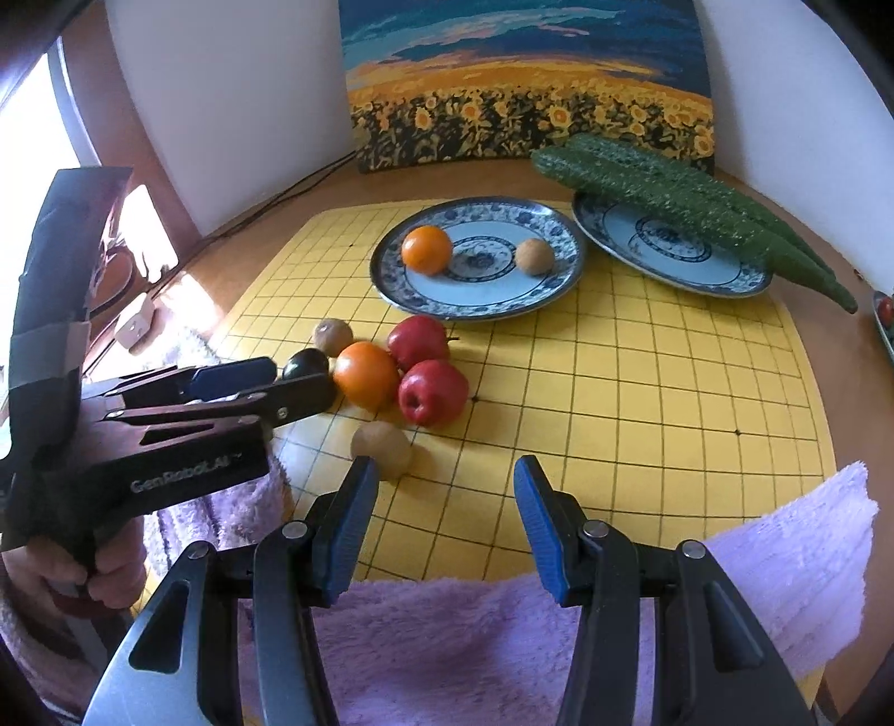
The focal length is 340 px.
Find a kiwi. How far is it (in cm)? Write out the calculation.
Location: (381, 448)
Opposite edges: (357, 429), (409, 467)
Span in the image = sqrt((409 - 357)^2 + (467 - 429)^2) = 64 px
Real span ≈ 2.8 cm
Distance from the camera = focal length * real span / span in the image = 340 * 2.8 / 64 = 14.9 cm
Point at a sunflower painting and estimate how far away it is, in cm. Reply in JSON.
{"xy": [526, 95], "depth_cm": 30.9}
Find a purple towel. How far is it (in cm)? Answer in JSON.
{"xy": [475, 643], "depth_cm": 9.1}
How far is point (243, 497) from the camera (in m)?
0.145
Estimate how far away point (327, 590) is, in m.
0.061
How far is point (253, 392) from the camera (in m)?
0.125
